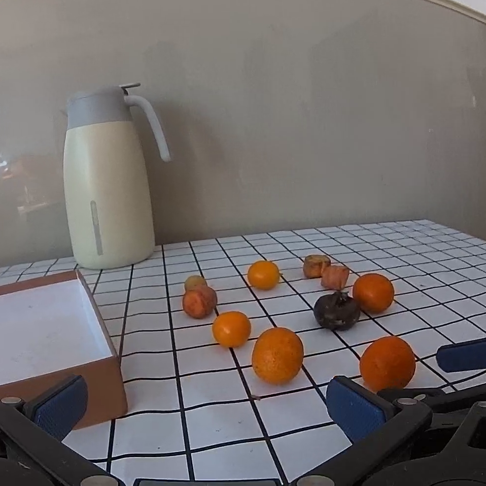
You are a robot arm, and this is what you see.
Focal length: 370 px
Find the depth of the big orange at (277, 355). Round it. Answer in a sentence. The depth is 24 centimeters.
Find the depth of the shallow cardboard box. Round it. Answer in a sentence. The depth is 22 centimeters.
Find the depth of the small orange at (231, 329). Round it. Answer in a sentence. The depth is 30 centimeters.
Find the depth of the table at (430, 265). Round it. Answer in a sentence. The depth is 44 centimeters.
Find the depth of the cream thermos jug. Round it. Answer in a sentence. The depth is 49 centimeters.
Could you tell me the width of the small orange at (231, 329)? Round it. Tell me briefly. Roughly 3 centimeters.
